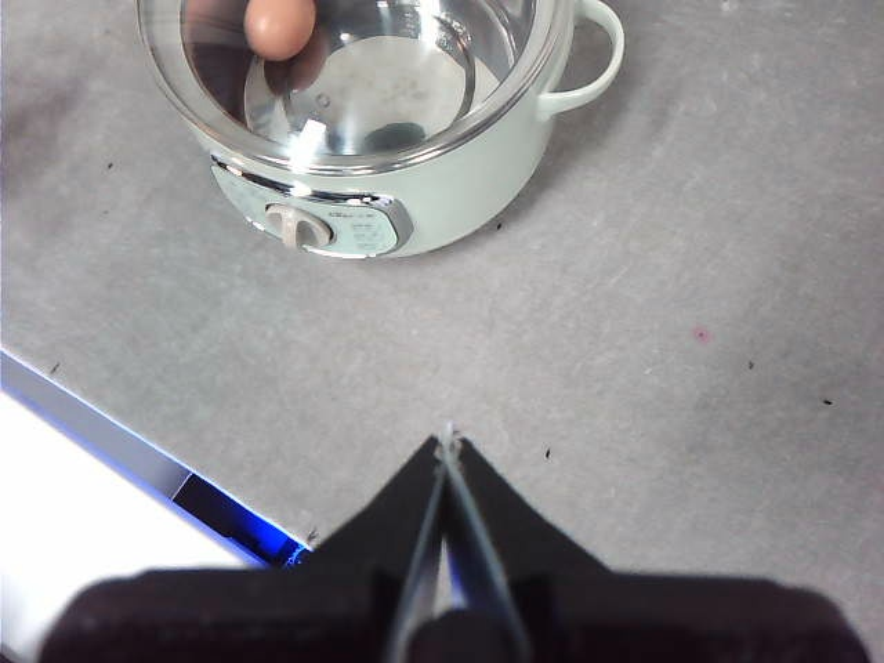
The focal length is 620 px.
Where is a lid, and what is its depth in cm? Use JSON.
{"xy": [394, 82], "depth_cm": 44.7}
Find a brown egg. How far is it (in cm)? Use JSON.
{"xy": [278, 24], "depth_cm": 40.4}
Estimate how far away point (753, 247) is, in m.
0.436
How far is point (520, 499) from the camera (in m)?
0.098
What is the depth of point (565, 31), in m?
0.346
